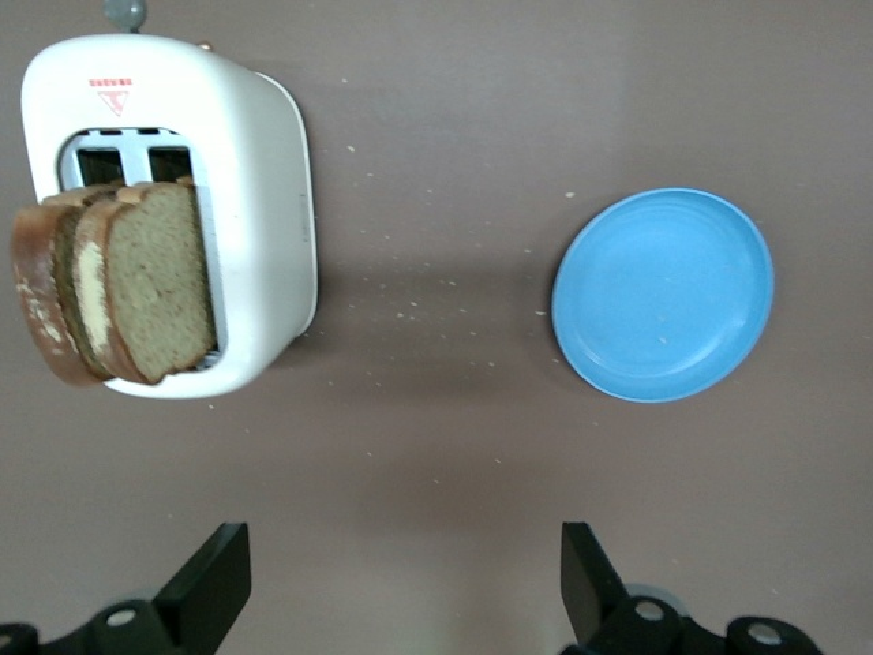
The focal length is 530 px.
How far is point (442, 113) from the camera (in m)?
0.451
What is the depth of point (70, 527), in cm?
56.9
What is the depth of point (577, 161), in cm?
46.4
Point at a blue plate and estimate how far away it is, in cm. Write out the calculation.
Position in the image: (662, 299)
Edges: (554, 295), (772, 295)
Size in pixels = 772 - 554 = 218 px
Physical size: about 19.9 cm
Distance = focal length * physical size / size in pixels = 530 * 19.9 / 218 = 48.4 cm
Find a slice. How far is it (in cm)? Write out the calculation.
Position in the image: (138, 258)
Edges: (128, 187), (155, 382)
Size in pixels = sqrt((155 - 128)^2 + (382 - 187)^2) = 197 px
Physical size: about 10.6 cm
Distance = focal length * physical size / size in pixels = 530 * 10.6 / 197 = 28.5 cm
